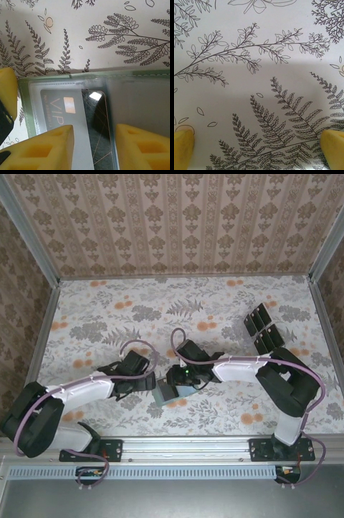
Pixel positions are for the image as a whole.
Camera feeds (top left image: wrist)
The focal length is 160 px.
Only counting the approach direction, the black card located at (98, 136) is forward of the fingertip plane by 10 mm.
